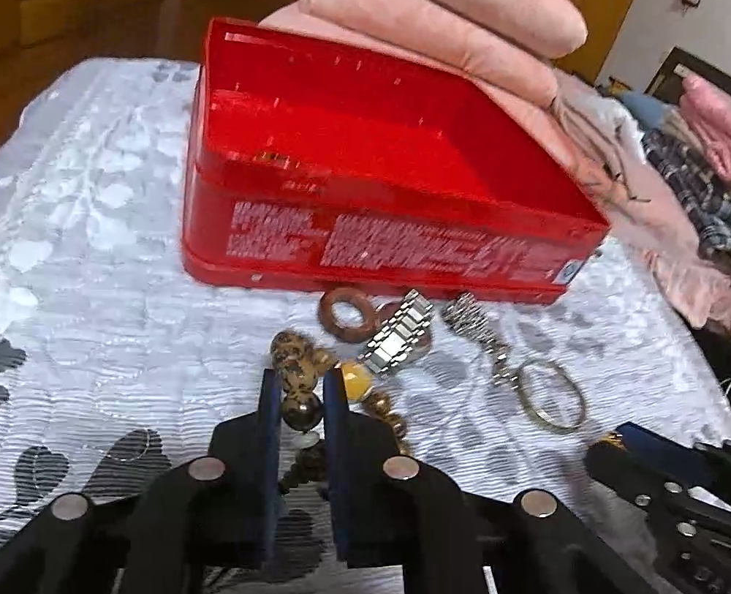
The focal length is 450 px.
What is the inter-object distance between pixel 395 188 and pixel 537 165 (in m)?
0.191

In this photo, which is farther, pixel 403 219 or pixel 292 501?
pixel 403 219

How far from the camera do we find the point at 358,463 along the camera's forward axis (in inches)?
3.44

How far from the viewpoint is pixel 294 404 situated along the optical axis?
127 millimetres

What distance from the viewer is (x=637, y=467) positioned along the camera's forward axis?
6.08 inches

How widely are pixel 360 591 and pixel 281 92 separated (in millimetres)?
359

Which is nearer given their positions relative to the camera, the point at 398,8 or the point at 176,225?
the point at 176,225

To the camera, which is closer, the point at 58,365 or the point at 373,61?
the point at 58,365

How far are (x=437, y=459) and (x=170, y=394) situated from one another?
0.357ft

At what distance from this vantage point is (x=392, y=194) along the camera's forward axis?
18.3 centimetres

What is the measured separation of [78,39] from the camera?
54.64 inches

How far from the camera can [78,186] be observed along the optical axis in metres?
0.203

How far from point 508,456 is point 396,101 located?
32.1 centimetres

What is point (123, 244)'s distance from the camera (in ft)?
0.627

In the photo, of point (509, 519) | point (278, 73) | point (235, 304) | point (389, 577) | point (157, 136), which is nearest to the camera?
point (509, 519)

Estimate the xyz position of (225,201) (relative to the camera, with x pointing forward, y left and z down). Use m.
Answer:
(0.165, 0.054, -0.037)

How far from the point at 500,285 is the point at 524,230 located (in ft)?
0.135

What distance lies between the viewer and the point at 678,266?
0.941 m

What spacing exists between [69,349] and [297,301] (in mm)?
105

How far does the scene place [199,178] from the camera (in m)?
0.162

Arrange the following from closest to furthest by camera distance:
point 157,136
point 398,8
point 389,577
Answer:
point 389,577
point 157,136
point 398,8

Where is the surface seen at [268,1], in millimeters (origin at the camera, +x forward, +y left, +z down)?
(2752, 652, -2186)

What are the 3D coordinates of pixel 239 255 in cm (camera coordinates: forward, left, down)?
(18.7, 5.4, -1.8)
